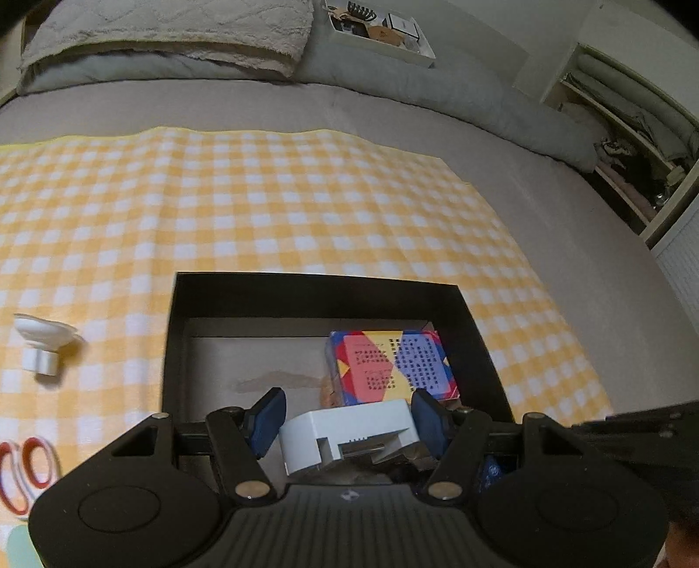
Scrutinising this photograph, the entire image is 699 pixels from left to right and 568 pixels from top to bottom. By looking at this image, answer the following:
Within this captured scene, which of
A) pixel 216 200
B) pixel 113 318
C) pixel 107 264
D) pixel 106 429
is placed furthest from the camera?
pixel 216 200

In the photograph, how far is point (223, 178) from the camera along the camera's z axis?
1.120 ft

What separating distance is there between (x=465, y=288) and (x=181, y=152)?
15.53 inches

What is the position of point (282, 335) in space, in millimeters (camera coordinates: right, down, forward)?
(-49, 12, 239)

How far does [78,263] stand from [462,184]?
1.921 ft

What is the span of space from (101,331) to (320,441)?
7.63 inches

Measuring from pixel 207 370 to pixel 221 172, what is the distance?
261 millimetres

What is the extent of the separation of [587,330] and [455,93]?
2.574ft

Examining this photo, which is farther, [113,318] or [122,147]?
[122,147]

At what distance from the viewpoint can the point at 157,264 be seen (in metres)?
0.25

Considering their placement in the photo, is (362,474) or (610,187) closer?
(362,474)

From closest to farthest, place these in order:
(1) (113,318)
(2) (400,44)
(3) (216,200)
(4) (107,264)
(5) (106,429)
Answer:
(5) (106,429) < (1) (113,318) < (4) (107,264) < (3) (216,200) < (2) (400,44)

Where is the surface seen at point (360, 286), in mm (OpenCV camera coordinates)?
(8, -22, 219)

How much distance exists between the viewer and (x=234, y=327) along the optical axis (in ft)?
0.72

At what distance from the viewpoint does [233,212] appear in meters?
0.31

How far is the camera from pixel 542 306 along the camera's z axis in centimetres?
39.2

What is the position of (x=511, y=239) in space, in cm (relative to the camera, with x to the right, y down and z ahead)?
(26.7, -13.2, 47.7)

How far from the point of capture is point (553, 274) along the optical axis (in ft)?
1.51

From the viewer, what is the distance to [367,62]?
652 millimetres

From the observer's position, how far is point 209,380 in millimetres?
205

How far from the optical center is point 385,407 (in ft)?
0.45

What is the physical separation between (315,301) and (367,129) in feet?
1.62

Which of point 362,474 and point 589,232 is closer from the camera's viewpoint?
point 362,474
